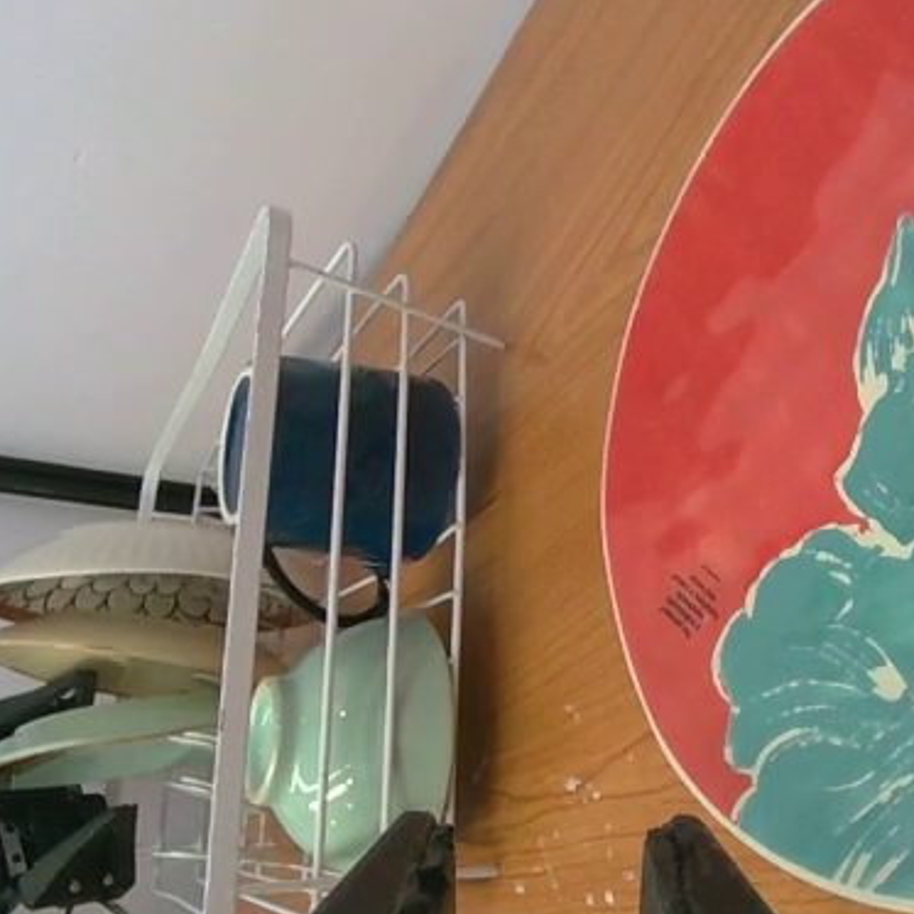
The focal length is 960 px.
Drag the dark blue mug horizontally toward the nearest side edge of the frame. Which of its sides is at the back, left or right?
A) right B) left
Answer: A) right
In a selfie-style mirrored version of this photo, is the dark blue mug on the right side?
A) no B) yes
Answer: B) yes
